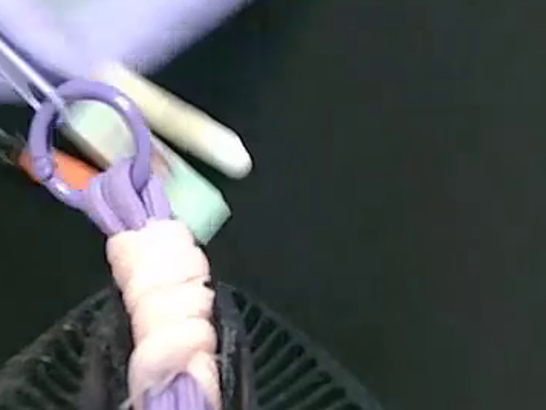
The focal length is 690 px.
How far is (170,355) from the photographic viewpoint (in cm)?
11.7

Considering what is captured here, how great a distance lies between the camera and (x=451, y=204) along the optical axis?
30.5 centimetres

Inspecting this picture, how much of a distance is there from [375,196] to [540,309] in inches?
3.87

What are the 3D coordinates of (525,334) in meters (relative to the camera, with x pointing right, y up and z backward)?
(0.111, -0.057, -0.314)

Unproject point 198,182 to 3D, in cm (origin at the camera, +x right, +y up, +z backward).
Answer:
(-2.6, 0.8, -23.6)

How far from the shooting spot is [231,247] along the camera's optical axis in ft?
0.83

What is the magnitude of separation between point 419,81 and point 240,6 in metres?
0.09

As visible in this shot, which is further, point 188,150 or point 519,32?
point 519,32

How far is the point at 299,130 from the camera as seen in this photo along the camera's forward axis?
0.902ft

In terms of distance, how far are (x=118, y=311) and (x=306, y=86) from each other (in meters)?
0.18

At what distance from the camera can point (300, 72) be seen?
27.9cm

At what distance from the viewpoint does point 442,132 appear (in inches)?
12.15

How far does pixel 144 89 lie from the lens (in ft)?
0.76

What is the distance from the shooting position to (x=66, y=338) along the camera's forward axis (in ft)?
0.37

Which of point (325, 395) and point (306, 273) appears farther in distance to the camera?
point (306, 273)

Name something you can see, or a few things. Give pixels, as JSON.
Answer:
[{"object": "braided pink-and-purple cord", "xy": [156, 260]}]

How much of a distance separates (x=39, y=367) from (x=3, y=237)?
0.12m
